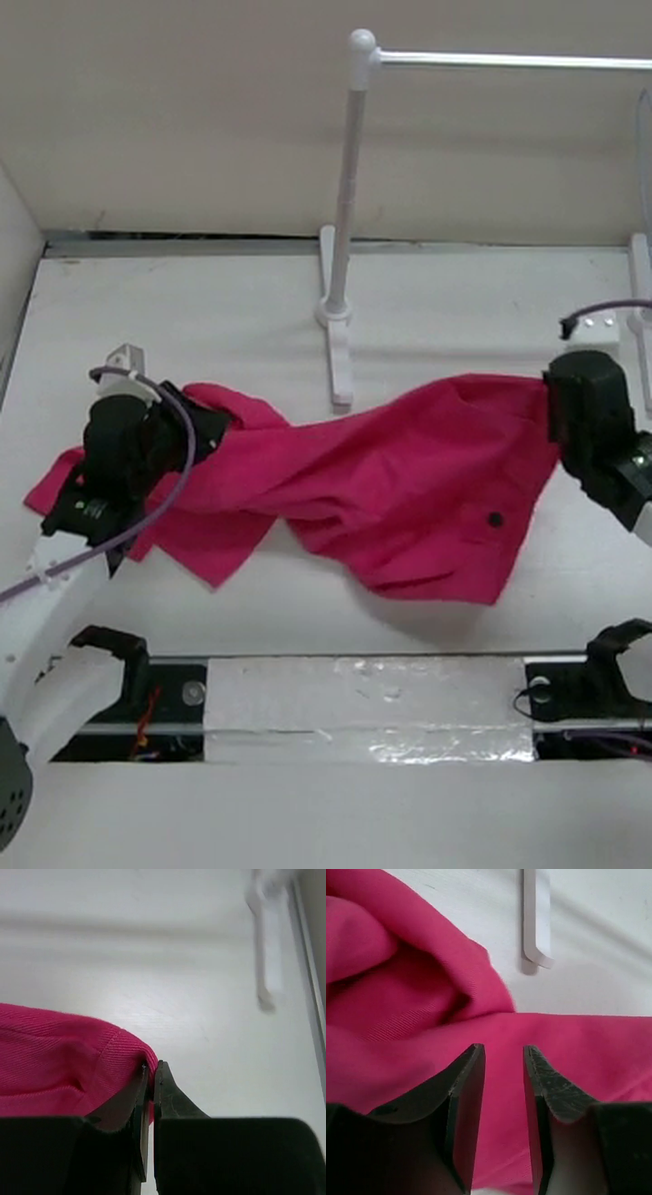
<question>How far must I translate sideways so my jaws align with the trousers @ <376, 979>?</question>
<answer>Left: 9.2 cm</answer>
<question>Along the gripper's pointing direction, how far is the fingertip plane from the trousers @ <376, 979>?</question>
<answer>7.9 cm</answer>
